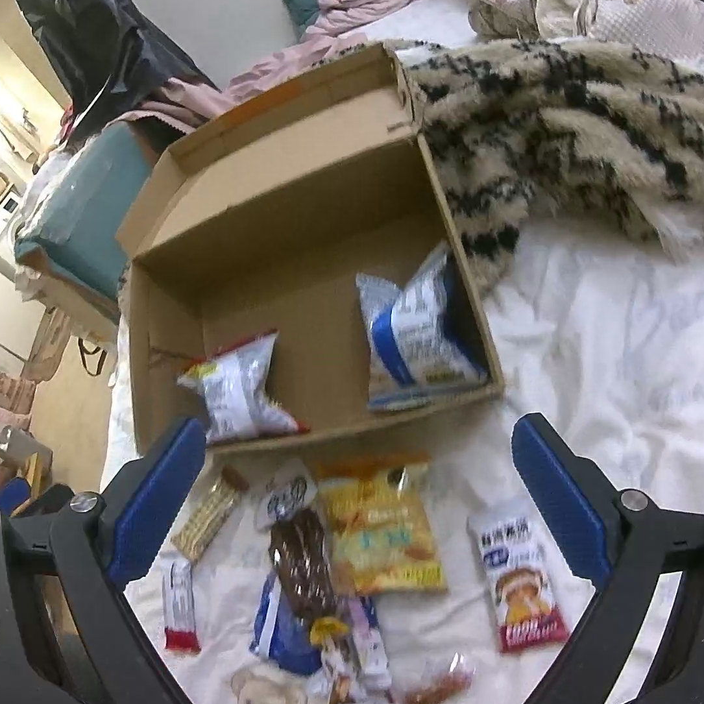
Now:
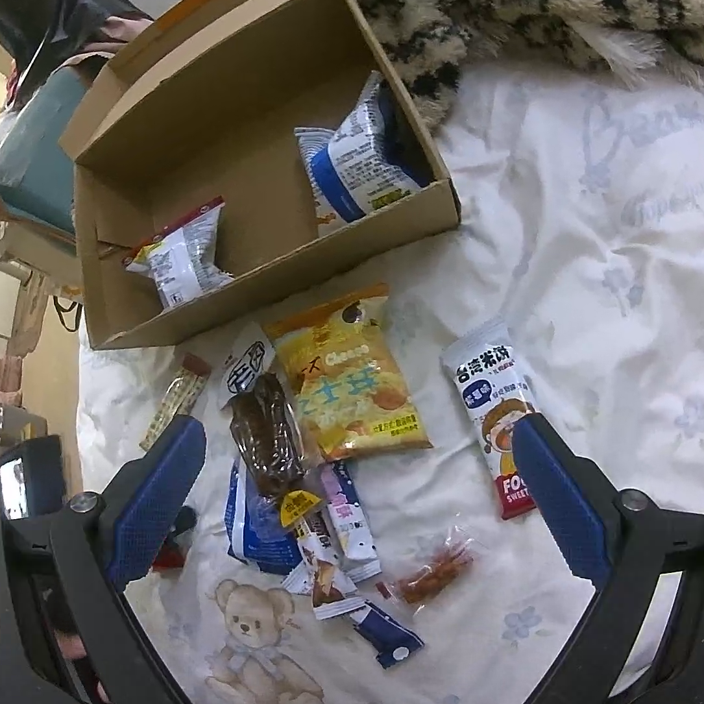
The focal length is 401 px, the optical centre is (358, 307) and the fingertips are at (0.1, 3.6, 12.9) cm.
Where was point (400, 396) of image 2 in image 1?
[429, 552]
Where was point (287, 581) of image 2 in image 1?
[305, 682]
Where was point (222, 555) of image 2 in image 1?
[243, 650]
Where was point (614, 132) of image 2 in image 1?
[655, 315]
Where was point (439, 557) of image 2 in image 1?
[442, 679]
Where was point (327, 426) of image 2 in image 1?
[361, 566]
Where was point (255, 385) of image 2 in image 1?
[295, 515]
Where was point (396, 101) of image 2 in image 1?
[460, 279]
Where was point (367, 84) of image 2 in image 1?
[434, 252]
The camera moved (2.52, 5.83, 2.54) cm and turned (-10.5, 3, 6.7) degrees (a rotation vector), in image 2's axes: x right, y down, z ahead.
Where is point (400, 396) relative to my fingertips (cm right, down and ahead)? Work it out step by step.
Match in image 1: (429, 552)
Lens distortion: too large to triangulate
Estimated depth ≈ 21.9 cm
Right of the camera = (x - centre x) * depth / focal length = (400 - 358) * 21.9 / 401 = 2.3 cm
Down from the camera = (y - centre y) * depth / focal length = (396 - 307) * 21.9 / 401 = 4.9 cm
Offset = (right, down, depth) - fingertips = (2.3, 4.9, 21.9) - (0.1, 3.6, 12.9) = (2.2, 1.3, 9.0) cm
Between the fingers? no
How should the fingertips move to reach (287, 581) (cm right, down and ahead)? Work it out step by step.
Match in image 1: (305, 682)
Lens distortion: too large to triangulate
Estimated depth ≈ 20.3 cm
Right of the camera ≈ -4.4 cm
Down from the camera ≈ 17.0 cm
Offset = (right, down, depth) - fingertips = (-4.4, 17.0, 20.3) - (0.1, 3.6, 12.9) = (-4.5, 13.4, 7.4) cm
Between the fingers? no
